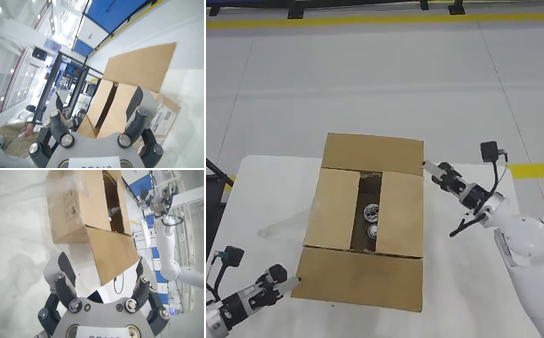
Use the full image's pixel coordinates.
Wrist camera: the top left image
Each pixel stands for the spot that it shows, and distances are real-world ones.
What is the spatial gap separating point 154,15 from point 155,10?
14.2cm

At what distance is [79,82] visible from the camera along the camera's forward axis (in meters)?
1.029

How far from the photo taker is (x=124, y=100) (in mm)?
237

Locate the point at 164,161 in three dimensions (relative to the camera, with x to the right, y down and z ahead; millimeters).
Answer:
(190, 236, 219)

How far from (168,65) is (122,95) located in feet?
0.463

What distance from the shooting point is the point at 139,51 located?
0.248m

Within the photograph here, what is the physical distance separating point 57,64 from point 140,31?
1.695m

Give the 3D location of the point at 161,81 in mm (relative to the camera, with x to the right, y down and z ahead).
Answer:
(125, -3, 168)

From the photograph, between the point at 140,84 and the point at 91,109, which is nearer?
the point at 140,84

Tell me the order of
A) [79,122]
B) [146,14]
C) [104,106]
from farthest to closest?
[146,14]
[79,122]
[104,106]

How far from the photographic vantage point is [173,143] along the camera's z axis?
219mm

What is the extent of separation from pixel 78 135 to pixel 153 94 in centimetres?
17.6

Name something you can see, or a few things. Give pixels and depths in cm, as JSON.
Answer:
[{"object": "box", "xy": [139, 63], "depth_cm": 23.8}]

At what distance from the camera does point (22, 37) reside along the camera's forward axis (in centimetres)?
259.2

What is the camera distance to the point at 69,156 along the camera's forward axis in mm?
49

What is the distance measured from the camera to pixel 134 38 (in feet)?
5.388

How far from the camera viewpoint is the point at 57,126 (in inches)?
2.59

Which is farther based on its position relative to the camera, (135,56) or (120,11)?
(120,11)
